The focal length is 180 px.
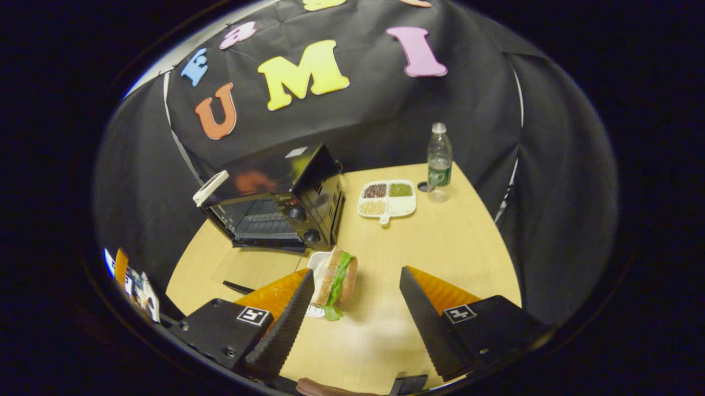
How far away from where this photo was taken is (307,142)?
0.682m

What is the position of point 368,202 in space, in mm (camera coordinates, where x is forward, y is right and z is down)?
(492, 40, 2)

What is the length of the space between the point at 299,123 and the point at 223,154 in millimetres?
498

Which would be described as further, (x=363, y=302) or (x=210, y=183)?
(x=210, y=183)

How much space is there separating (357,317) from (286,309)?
24.1 cm

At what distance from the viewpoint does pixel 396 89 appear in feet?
1.658

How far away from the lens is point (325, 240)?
37.5 cm

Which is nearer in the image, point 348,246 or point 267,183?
point 267,183

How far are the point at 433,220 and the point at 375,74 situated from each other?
1.919ft

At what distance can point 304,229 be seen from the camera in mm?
351

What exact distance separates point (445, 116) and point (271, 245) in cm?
77.2

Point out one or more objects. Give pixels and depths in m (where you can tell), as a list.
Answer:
- water bottle (439,162)
- white container (316,261): 0.349 m
- oven (275,203)

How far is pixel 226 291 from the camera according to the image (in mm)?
343

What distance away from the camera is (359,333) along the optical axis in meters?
0.223

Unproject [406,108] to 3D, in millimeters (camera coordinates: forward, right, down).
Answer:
(551, 193, -395)

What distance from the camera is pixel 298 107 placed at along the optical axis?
578mm

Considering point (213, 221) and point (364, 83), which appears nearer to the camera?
point (213, 221)

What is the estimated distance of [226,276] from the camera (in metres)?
0.385
